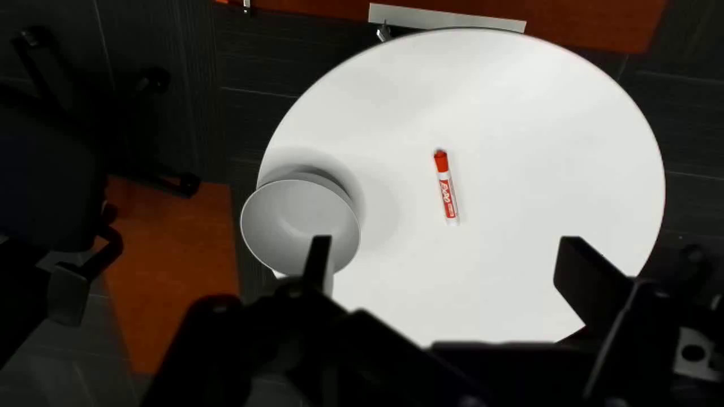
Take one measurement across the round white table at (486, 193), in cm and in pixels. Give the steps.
Real size ≈ 57.8 cm
Edges: (295, 103), (642, 267)
Apparent size = sqrt((642 - 295)^2 + (267 - 103)^2) = 384 px
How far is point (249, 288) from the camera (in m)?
1.700
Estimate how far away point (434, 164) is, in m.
0.582
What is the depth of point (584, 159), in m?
0.559
